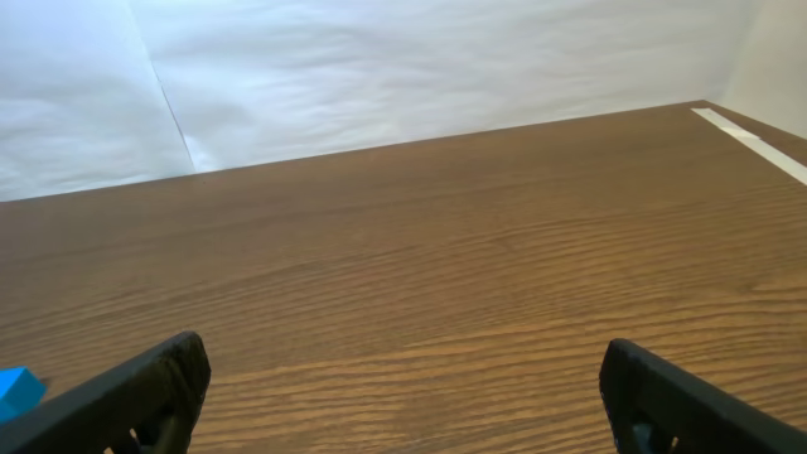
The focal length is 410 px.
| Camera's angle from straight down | 56° |
